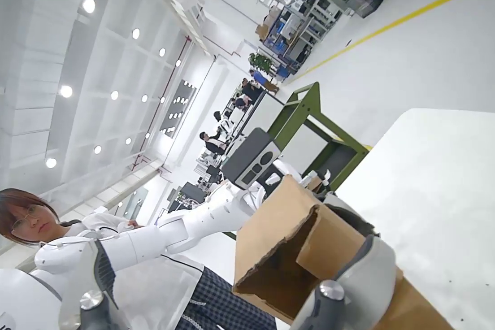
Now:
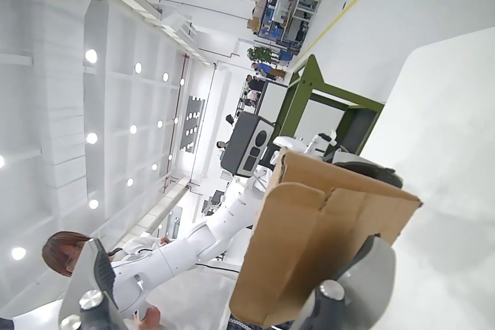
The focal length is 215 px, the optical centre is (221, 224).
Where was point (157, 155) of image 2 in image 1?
[134, 130]
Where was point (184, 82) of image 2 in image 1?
[180, 64]
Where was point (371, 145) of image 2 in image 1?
[347, 186]
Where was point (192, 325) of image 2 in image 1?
[142, 316]
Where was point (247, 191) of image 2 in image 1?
[235, 201]
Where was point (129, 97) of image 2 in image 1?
[119, 61]
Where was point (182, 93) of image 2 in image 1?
[175, 75]
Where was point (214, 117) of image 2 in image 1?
[201, 109]
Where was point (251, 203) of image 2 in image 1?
[235, 213]
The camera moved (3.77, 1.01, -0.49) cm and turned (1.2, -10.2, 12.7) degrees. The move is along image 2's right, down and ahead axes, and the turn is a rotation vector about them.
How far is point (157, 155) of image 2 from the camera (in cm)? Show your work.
Same point in image 1: (134, 130)
Lens distortion: small
Corrected for the turn = (134, 130) rotated by (-1.2, 10.2, -12.7) degrees = (160, 157)
Parallax in x = 160 - 157 = 3 px, too small to triangulate
Depth by eye ~ 603.4 cm
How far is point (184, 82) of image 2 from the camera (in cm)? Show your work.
Same point in image 1: (180, 64)
Lens distortion: too large to triangulate
Depth by eye ~ 585.0 cm
